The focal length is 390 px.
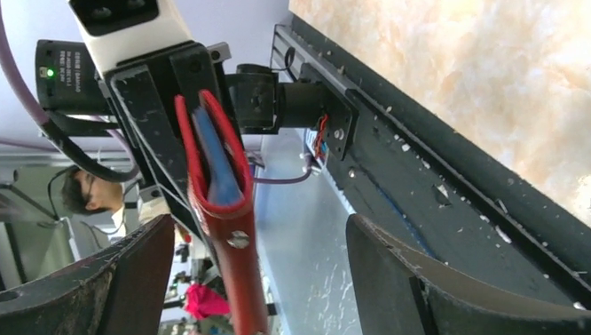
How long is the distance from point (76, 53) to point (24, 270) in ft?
15.58

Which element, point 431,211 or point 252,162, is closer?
point 431,211

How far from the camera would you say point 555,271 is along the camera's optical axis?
0.783ft

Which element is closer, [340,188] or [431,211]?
[431,211]

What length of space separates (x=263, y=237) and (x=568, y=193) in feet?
2.38

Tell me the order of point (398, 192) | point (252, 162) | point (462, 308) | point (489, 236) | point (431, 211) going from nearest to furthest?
point (462, 308), point (489, 236), point (431, 211), point (398, 192), point (252, 162)

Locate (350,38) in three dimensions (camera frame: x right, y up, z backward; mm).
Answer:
(66, 156, -471)

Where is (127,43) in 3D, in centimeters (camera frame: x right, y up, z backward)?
(-9.7, 7.1, -21.3)

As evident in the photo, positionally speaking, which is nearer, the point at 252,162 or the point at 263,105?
the point at 263,105

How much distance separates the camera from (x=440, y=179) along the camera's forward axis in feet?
1.06

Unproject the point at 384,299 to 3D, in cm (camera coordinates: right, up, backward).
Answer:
(2.3, -3.4, -10.0)

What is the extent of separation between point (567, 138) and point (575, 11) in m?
0.07

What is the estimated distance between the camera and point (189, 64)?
21.2cm

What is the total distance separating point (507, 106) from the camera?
0.855ft

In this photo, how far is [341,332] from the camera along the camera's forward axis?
1.645 feet

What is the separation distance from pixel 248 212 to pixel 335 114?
37.1 centimetres

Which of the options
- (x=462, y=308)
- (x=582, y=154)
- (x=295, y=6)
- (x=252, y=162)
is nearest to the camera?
(x=462, y=308)

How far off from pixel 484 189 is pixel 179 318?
3320 mm

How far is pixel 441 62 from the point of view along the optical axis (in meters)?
0.32

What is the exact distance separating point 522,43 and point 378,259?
0.704 ft

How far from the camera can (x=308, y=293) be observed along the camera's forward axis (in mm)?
614

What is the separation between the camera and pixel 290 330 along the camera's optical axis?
2.316 feet

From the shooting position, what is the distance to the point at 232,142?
0.15m
